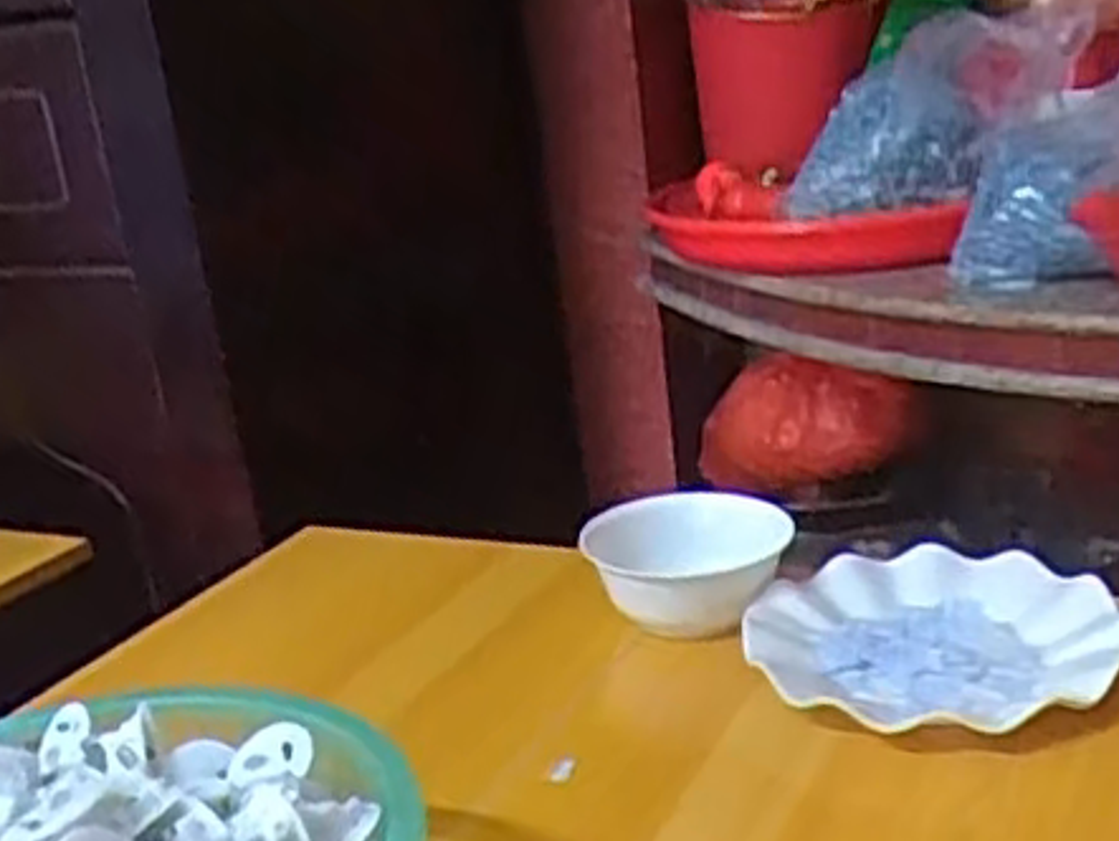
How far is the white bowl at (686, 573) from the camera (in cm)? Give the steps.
Opposite edges: (578, 538), (794, 537)
Actual size ~ 12.1 cm
Size in the image = sqrt((794 - 578)**2 + (538 - 537)**2) = 216 px
Focal length ~ 1430 px
Depth = focal length * actual size / size in the image = 1430 * 12.1 / 216 = 80.1 cm
